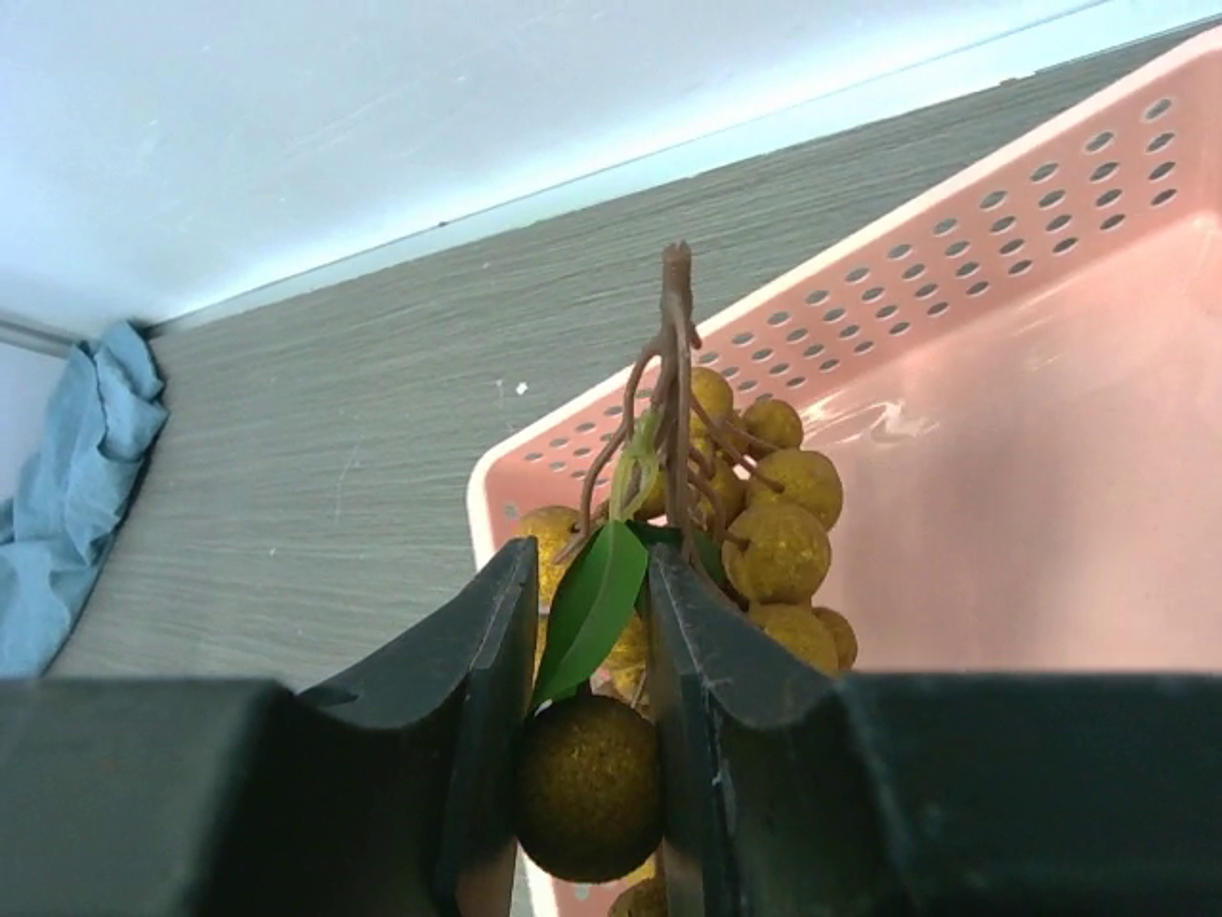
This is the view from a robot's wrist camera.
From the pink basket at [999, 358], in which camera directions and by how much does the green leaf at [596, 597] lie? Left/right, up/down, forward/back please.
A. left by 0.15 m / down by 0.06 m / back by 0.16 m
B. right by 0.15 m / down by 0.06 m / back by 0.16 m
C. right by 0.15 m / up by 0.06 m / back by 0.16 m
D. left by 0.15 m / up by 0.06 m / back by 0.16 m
A. left by 0.15 m / down by 0.06 m / back by 0.16 m

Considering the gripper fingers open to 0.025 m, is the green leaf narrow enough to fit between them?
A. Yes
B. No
A. Yes

